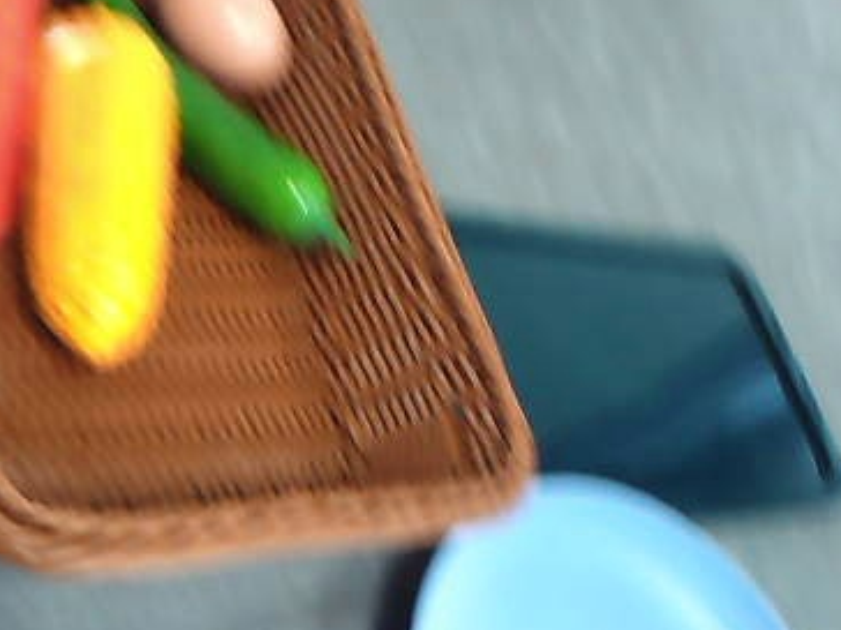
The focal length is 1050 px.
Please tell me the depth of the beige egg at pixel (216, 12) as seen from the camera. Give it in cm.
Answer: The camera is 41.5 cm from the beige egg at pixel (216, 12).
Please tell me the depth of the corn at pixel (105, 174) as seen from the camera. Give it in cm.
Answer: The camera is 33.0 cm from the corn at pixel (105, 174).
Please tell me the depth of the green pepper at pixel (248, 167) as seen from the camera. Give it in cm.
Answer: The camera is 39.1 cm from the green pepper at pixel (248, 167).
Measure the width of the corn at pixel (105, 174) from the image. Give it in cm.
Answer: The corn at pixel (105, 174): about 4.5 cm.
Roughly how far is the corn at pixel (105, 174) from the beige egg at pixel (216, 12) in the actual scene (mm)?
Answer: ~123 mm
